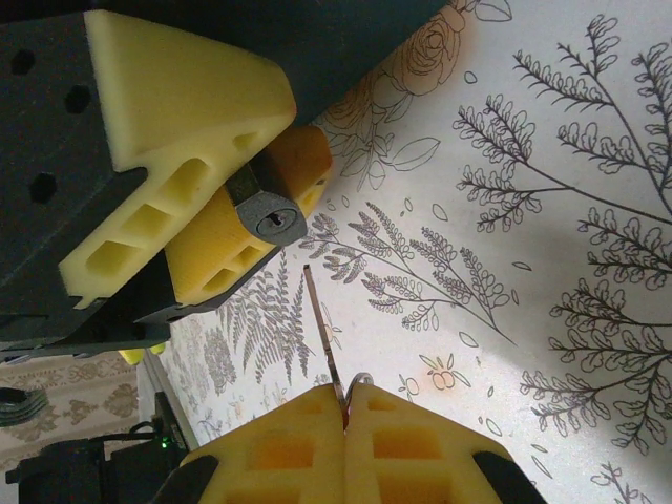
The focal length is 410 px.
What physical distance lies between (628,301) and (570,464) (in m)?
0.041

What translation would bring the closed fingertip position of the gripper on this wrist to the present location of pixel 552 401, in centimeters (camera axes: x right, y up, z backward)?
(4.9, 0.1, -0.2)

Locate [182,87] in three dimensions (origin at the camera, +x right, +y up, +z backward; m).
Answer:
(-0.029, 0.030, -0.075)

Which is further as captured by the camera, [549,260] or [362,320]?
[362,320]

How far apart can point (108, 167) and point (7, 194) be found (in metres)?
0.021

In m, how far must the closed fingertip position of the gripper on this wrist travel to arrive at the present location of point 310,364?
0.101

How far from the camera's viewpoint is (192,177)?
0.086 meters

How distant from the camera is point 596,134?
0.273 feet

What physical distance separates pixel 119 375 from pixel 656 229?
0.805m

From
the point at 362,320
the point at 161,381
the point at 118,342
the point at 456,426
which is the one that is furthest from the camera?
the point at 161,381

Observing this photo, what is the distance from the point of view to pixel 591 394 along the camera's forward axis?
0.088 meters

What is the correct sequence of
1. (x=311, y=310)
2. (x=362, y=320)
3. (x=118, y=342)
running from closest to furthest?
(x=118, y=342) < (x=362, y=320) < (x=311, y=310)

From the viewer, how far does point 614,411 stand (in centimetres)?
8.4

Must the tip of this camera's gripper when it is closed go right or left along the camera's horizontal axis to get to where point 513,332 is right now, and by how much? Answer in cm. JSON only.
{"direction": "right", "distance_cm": 4.3}

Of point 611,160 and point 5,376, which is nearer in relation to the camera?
point 611,160

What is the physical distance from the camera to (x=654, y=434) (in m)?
0.079

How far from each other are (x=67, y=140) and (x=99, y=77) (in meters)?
0.012

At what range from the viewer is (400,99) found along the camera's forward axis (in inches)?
5.10

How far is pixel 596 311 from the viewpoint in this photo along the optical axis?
0.281 ft

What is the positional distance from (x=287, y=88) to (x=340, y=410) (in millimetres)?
71

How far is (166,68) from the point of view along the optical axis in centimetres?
7.3

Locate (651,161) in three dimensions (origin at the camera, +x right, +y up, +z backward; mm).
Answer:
(58, 17, -76)

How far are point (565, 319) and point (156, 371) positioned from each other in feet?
1.853

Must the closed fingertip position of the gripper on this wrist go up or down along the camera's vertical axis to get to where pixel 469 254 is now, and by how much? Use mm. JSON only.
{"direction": "up", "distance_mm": 35}

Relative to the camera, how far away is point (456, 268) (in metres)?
0.116

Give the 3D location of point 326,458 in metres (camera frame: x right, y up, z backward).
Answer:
(-0.002, -0.032, -0.063)

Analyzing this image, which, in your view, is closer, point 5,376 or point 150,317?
point 150,317
